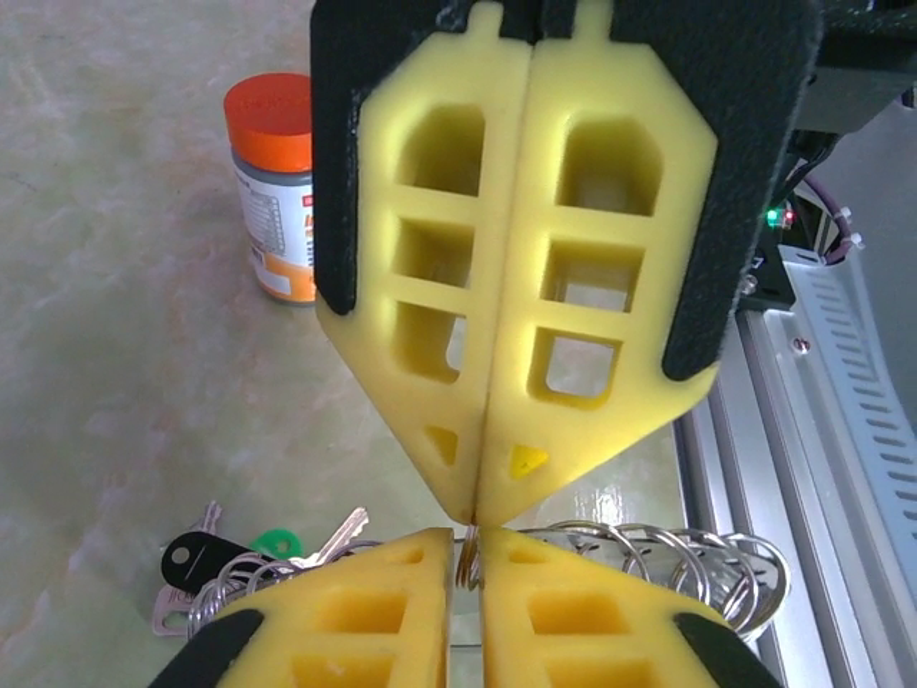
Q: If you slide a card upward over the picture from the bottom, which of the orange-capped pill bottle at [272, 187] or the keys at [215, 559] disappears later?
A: The orange-capped pill bottle
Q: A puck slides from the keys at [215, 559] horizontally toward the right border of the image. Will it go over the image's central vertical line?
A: Yes
